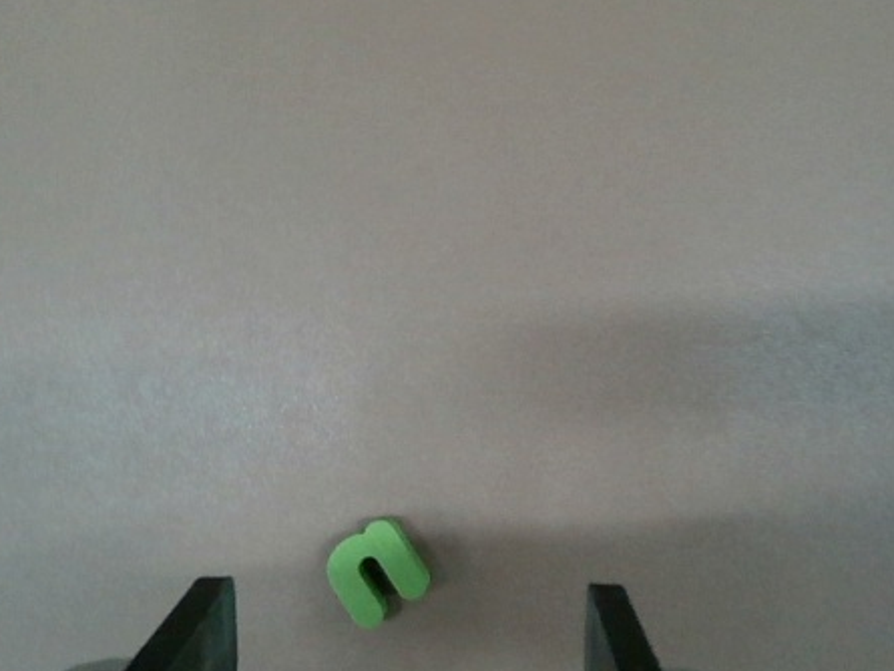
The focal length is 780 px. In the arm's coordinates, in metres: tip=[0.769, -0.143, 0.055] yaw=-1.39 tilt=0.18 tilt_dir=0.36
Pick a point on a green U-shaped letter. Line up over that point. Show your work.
Green U-shaped letter: at (380, 571)
Spot straight below the gripper: (427, 583)
Gap right in the picture ≈ -0.013 m
Gap up in the picture ≈ 0.002 m
Picture right, in the arm's axes = (cos(yaw), sin(yaw)) = (cos(-1.39), sin(-1.39)) = (0.180, -0.984)
Picture up, in the arm's axes = (-sin(yaw), cos(yaw)) = (0.984, 0.180)
Move = gap right × picture right + gap up × picture up = -0.013 × (0.180, -0.984) + 0.002 × (0.984, 0.180) = (0.000, 0.013) m
Target = tip + move = (0.769, -0.143) + (0.000, 0.013) = (0.769, -0.130) m
Distance to move = √(0.000² + 0.013²) = 0.013 m
Lined up before moving (within 0.02 m)? 0.013 < 0.02, so yes
